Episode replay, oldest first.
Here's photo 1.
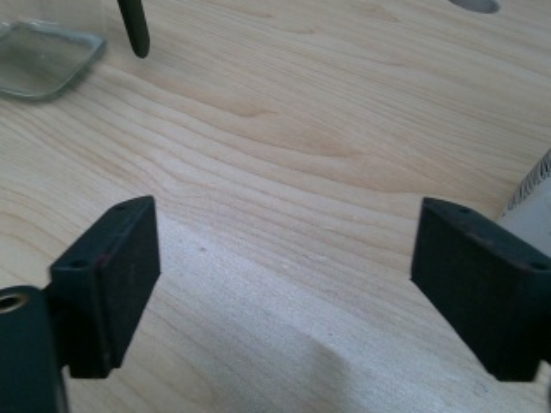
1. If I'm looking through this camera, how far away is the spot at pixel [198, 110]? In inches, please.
7.5
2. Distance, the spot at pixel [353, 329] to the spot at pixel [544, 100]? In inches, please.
8.4
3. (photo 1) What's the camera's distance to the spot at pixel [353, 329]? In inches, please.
5.2
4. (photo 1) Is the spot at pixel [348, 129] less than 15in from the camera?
Yes.
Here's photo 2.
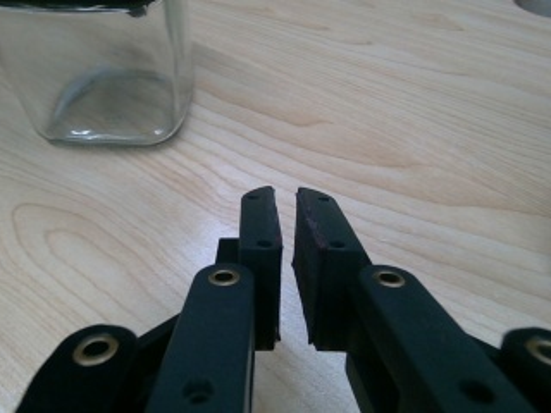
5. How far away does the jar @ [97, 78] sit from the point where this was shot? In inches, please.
5.7
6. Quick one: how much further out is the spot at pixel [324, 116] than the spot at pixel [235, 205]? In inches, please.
1.7
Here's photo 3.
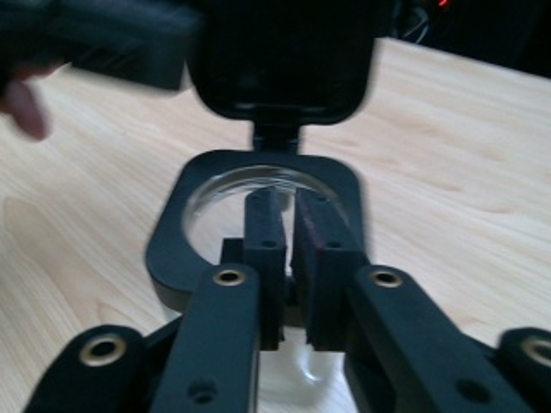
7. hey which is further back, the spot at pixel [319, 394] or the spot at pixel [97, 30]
spot at pixel [319, 394]
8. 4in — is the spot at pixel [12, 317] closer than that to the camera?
No.
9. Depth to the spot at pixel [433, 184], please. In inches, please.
10.8
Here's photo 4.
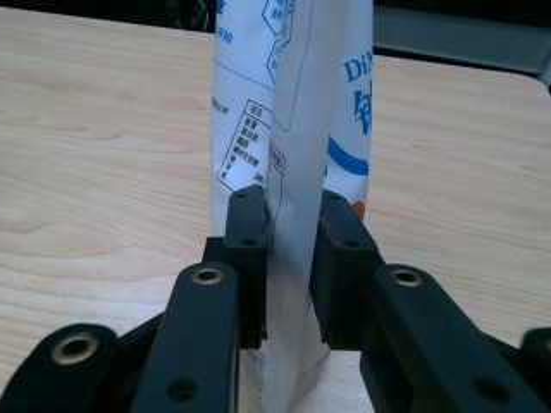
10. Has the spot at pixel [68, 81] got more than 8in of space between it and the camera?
Yes.
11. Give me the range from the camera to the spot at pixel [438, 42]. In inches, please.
55.6
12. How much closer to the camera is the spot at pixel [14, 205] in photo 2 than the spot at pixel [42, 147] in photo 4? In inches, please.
4.8
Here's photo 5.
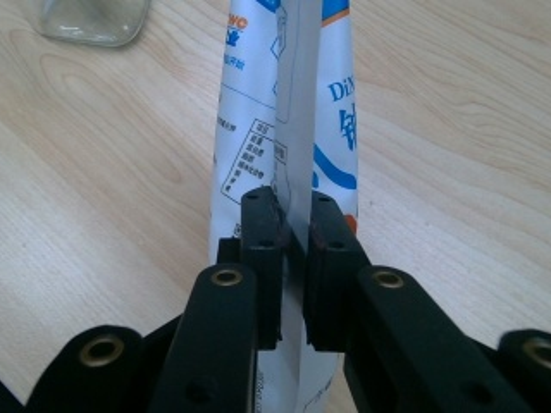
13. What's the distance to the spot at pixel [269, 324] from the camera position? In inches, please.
3.1
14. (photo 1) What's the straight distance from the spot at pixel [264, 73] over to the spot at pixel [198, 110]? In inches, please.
2.1
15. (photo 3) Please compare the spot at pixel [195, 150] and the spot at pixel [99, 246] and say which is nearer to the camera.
spot at pixel [99, 246]
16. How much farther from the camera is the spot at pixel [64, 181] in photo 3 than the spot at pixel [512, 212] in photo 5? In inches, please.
1.9
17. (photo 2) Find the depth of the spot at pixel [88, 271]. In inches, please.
5.2
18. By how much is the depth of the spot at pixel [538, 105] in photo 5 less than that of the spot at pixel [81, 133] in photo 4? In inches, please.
1.7
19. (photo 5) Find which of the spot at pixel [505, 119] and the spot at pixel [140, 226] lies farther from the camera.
spot at pixel [505, 119]
